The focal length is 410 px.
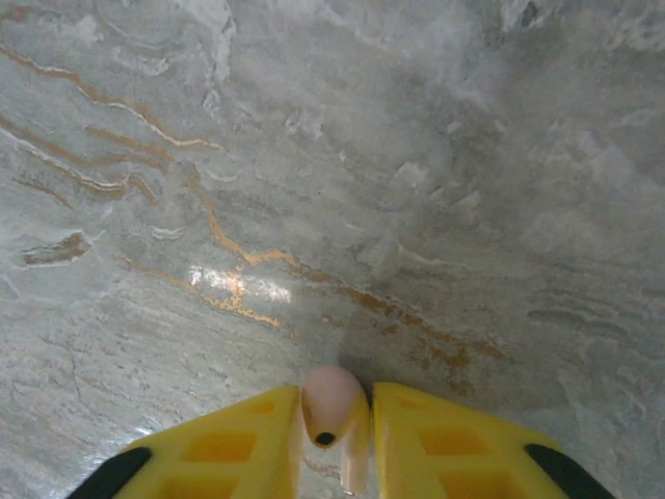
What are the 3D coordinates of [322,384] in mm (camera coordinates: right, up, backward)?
(-2, -28, -85)

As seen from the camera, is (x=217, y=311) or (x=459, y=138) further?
(x=217, y=311)

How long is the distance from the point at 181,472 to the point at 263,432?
15mm

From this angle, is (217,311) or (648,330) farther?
(217,311)

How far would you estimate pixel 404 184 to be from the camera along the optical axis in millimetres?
77

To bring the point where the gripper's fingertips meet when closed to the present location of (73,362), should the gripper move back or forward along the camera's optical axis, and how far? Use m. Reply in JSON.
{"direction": "forward", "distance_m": 0.025}

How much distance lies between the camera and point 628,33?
6.1 cm

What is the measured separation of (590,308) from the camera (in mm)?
75

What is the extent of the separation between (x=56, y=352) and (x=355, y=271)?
97 millimetres

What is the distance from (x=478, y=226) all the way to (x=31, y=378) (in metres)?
0.14

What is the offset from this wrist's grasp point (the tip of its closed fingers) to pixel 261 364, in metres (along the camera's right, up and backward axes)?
(-0.019, 0.007, -0.006)

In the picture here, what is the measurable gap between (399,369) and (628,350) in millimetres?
44

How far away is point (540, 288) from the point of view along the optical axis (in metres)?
0.08

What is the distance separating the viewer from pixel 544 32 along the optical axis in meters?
0.06

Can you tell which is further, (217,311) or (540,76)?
(217,311)

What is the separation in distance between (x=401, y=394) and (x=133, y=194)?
7.5 centimetres

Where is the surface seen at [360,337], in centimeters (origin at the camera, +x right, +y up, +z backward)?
(0.6, -1.9, -9.0)

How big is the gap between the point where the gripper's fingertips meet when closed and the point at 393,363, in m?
0.02

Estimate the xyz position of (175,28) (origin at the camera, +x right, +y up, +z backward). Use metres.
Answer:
(-0.031, 0.043, -0.079)

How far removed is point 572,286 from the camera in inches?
2.93

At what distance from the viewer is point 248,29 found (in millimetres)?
75

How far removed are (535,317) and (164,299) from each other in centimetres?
8.5

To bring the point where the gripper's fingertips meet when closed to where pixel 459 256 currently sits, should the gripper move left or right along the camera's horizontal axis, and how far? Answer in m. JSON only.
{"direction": "right", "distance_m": 0.023}

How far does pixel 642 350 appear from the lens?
0.07 m

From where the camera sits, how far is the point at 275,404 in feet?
0.26
